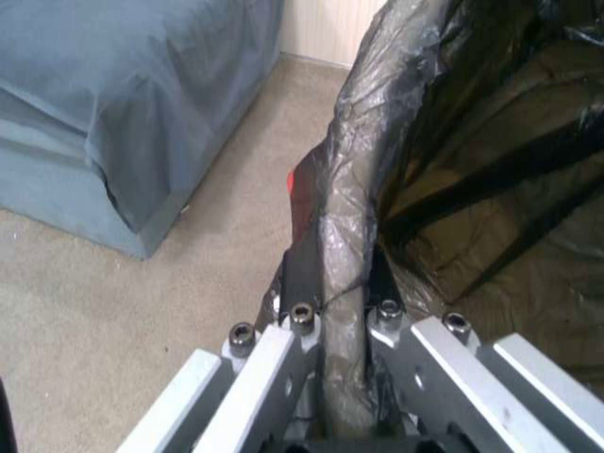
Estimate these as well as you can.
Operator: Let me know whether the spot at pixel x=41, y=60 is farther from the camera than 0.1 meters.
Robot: yes
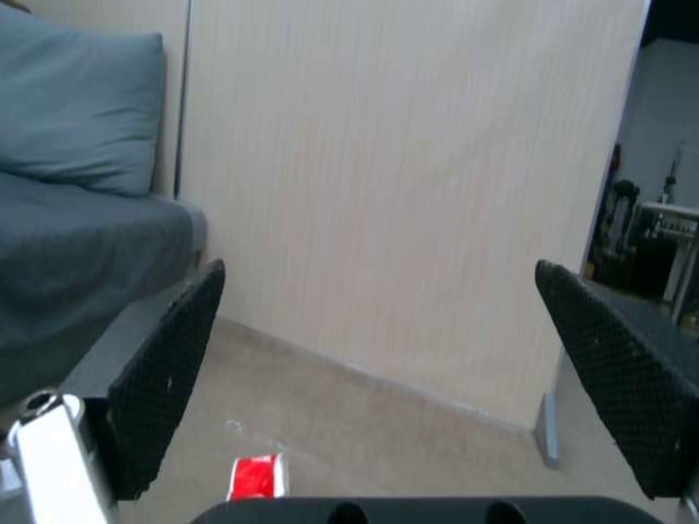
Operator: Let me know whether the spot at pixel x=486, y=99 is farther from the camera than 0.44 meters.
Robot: yes
